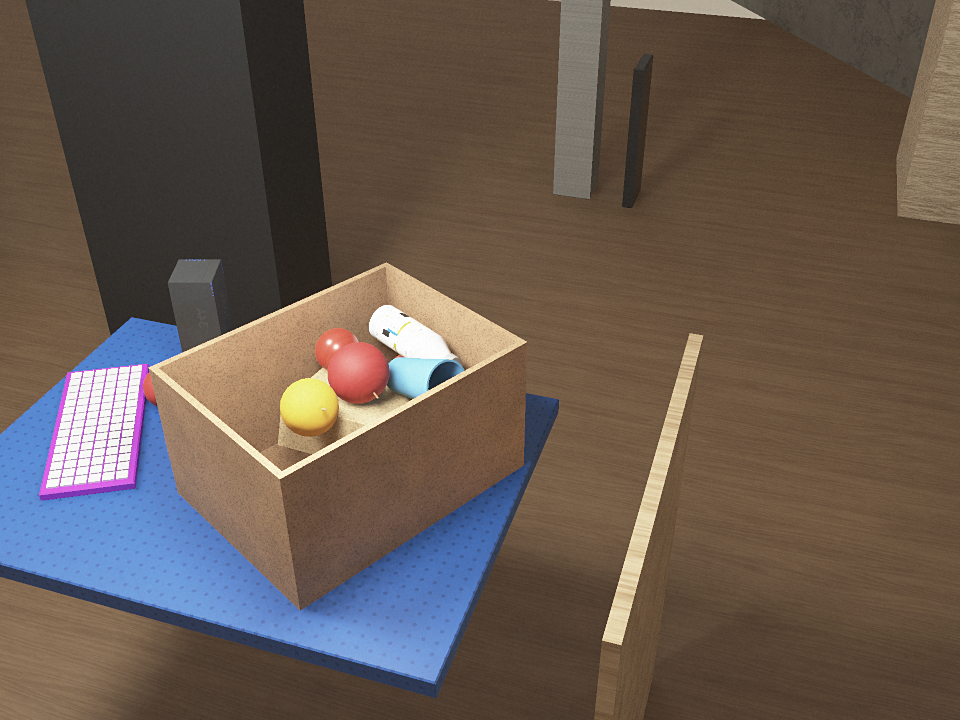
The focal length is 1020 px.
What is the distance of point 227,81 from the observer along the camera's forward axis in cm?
231.5

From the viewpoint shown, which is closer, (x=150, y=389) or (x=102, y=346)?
(x=150, y=389)

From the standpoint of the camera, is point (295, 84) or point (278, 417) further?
point (295, 84)

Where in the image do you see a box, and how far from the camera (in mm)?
(199, 301), 1561 mm

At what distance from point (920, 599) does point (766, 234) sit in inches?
62.65

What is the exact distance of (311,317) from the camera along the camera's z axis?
1.477 m

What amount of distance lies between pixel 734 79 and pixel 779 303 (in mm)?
1937

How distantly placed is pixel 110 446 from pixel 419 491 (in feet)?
1.643

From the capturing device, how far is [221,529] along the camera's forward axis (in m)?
1.374

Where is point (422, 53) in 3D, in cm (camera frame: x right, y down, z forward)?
(-27.9, -148.5, 492.1)

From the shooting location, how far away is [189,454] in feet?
4.414

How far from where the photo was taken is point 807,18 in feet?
16.441

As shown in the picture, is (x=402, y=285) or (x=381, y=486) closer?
(x=381, y=486)

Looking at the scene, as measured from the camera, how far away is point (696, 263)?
3.241 meters

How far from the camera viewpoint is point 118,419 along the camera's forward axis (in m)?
1.563

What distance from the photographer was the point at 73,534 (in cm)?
138.5

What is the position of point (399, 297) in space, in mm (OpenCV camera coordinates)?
(-123, -95, 1546)

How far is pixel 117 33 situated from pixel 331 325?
124.3cm
